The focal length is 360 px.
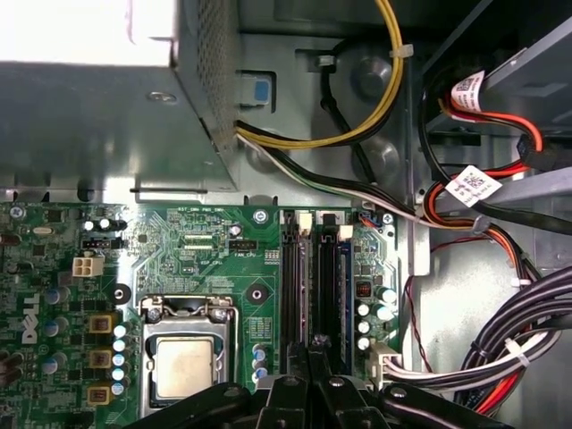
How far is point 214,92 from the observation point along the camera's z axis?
0.352ft

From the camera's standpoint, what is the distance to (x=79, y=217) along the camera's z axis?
19.3cm

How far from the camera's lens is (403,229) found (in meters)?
0.211

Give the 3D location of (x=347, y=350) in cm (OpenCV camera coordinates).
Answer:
(3.2, 6.8, 18.3)

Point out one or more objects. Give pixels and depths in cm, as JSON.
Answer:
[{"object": "processor socket", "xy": [187, 361], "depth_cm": 18.7}]

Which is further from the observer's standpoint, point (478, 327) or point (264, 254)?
point (478, 327)

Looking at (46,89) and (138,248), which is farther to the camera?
(138,248)

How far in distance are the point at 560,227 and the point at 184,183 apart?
0.170 meters

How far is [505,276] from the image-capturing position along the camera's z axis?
22.3 centimetres

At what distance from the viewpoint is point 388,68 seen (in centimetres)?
22.0

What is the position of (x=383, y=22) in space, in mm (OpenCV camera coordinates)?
(57, -113, 202)

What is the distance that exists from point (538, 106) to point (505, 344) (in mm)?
115

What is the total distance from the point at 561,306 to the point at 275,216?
136 mm

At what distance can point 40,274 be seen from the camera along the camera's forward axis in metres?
0.191

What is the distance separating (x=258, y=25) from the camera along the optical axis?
0.691ft

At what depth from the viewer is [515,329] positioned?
0.497 feet

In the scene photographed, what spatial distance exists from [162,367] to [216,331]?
1.33 inches
